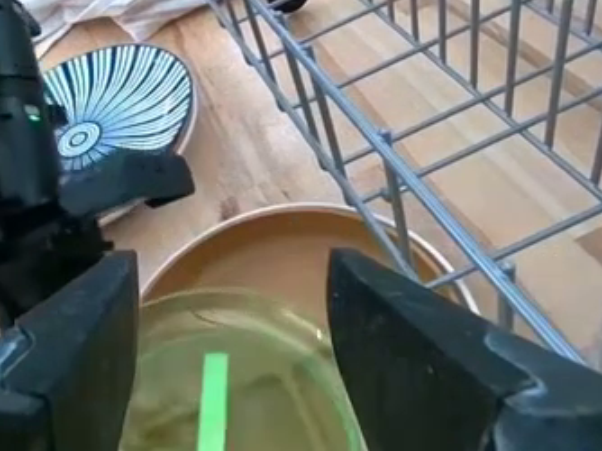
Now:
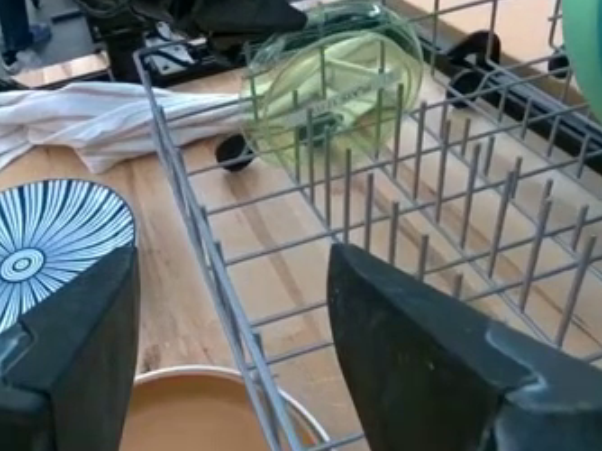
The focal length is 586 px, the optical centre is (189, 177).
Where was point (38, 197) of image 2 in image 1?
[84, 70]
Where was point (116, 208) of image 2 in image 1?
[168, 64]
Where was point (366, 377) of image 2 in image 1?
on the gripper
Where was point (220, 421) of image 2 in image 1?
[314, 259]
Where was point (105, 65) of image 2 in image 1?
out of view
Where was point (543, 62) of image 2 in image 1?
out of view
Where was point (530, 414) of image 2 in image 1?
on the gripper
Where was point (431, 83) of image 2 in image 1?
out of view
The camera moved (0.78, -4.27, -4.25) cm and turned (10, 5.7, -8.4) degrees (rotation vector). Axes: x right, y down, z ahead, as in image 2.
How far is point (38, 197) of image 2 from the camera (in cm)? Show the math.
Same point in image 1: (84, 70)
Lens distortion: small
Corrected for the turn = (84, 70) rotated by (-10, -5.7, 8.4) degrees = (35, 154)
Disparity in y = 154 − 197 = -43 px
Pixels from centre = 154 − 177 = -23 px
Depth = (focal length × move down − pixels from centre × move ahead) ÷ disparity = (586 × (-4.27) − (-23) × (-4.25)) ÷ (-43) = (-2502.22 − 97.75) ÷ (-43) = -2599.97 ÷ (-43) = 60.5 cm
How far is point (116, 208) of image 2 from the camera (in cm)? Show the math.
Same point in image 1: (168, 64)
Lens distortion: small
Corrected for the turn = (168, 64) rotated by (-10, -5.7, 8.4) degrees = (119, 161)
Disparity in y = 161 − 208 = -47 px
Pixels from centre = 161 − 177 = -16 px
Depth = (focal length × move down − pixels from centre × move ahead) ÷ disparity = (586 × (-4.27) − (-16) × (-4.25)) ÷ (-47) = (-2502.22 − 68) ÷ (-47) = -2570.22 ÷ (-47) = 54.7 cm
